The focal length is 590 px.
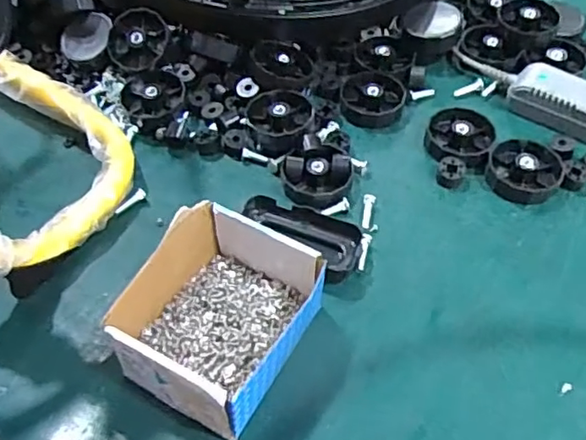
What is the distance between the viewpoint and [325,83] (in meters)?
0.640

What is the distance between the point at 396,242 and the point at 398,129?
5.59 inches

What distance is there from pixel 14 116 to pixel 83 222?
0.581 feet

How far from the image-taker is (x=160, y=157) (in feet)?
1.909

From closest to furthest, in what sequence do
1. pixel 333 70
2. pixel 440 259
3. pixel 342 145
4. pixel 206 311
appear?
pixel 206 311, pixel 440 259, pixel 342 145, pixel 333 70

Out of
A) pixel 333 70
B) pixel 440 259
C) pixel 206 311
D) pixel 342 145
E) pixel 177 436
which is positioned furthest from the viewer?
pixel 333 70

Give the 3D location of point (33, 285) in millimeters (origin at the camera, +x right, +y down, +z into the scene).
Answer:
(-212, 53, 477)

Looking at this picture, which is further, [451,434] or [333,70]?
[333,70]

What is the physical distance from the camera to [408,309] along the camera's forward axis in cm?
48.8

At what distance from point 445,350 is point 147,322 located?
0.754 ft

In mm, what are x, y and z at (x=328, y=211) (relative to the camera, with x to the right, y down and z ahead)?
(32, -7, 533)

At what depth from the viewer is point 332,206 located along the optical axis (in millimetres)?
534

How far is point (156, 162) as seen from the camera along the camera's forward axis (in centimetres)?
57.7

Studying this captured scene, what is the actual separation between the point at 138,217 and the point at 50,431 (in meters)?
0.198

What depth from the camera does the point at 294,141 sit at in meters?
0.557

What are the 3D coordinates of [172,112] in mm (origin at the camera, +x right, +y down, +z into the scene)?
(-124, -109, 601)

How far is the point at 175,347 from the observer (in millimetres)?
435

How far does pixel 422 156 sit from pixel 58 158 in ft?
1.184

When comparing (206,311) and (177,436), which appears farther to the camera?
(206,311)

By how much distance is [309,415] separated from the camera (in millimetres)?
431

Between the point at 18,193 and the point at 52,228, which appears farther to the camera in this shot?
the point at 18,193

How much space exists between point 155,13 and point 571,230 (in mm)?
457

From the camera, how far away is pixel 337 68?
65.6 cm
